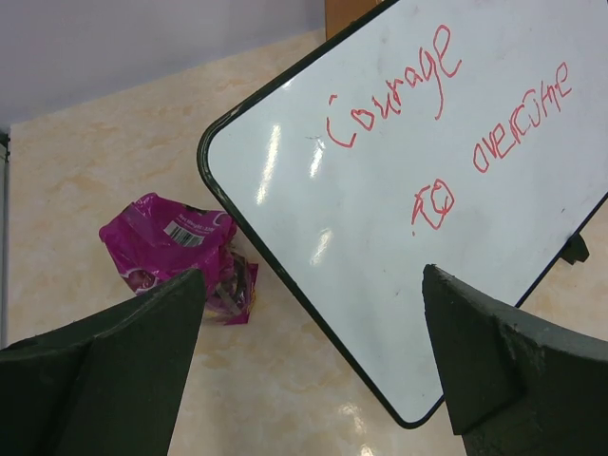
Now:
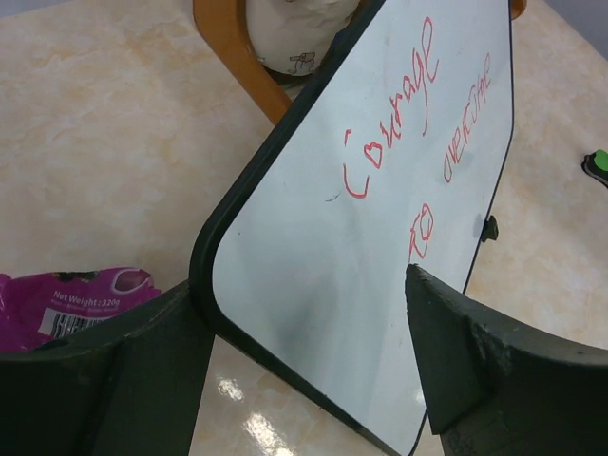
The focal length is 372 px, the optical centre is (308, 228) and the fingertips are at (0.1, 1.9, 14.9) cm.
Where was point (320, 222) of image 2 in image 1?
[299, 153]
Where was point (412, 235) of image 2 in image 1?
[418, 201]
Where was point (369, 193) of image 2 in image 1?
[355, 145]
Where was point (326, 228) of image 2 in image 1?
[305, 158]
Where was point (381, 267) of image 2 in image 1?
[369, 209]
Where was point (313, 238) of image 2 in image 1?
[291, 161]
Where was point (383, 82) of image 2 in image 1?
[377, 68]
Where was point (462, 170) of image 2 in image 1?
[510, 168]
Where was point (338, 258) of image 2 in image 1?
[317, 185]
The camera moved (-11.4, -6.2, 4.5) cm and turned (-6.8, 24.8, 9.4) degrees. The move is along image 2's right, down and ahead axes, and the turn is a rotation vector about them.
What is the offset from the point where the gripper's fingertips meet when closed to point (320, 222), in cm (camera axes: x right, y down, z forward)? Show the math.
Match in image 1: (299, 153)
Lens distortion: small
With the camera's turn undone = (299, 153) rotated by (6.8, -24.8, -9.4) degrees = (103, 110)
Shift in x = 103 - 320 = -217 px
Pixels from centre = 103 - 308 = -205 px
Depth = (focal length * move right - pixels from centre * move ahead) / shift = (372 * (-11.4) - (-205) * 4.5) / (-217) = (-4240.8 - (-922.5)) / (-217) = -3318.3 / (-217) = 15.3 cm
Right of the camera = (x - centre x) * depth / focal length = (320 - 308) * 15.3 / 372 = 0.5 cm
Down from the camera = (y - centre y) * depth / focal length = (222 - 228) * 15.3 / 372 = -0.2 cm
Offset = (right, down, depth) - fingertips = (0.5, -0.2, 15.3) - (0.1, 1.9, 14.9) = (0.4, -2.1, 0.4) cm
Would closing now pinch that exact spot? no
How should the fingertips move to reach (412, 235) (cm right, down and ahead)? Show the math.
Match in image 1: (418, 201)
Lens distortion: small
With the camera's turn undone = (418, 201) rotated by (6.8, -24.8, -9.4) degrees = (245, 153)
Shift in x = 245 - 412 = -167 px
Pixels from centre = 245 - 308 = -63 px
Depth = (focal length * move right - pixels from centre * move ahead) / shift = (372 * (-11.4) - (-63) * 4.5) / (-167) = (-4240.8 - (-283.5)) / (-167) = -3957.3 / (-167) = 23.7 cm
Right of the camera = (x - centre x) * depth / focal length = (412 - 308) * 23.7 / 372 = 6.6 cm
Down from the camera = (y - centre y) * depth / focal length = (235 - 228) * 23.7 / 372 = 0.4 cm
Offset = (right, down, depth) - fingertips = (6.6, 0.4, 23.7) - (0.1, 1.9, 14.9) = (6.5, -1.5, 8.8) cm
Would closing now pinch that exact spot? no
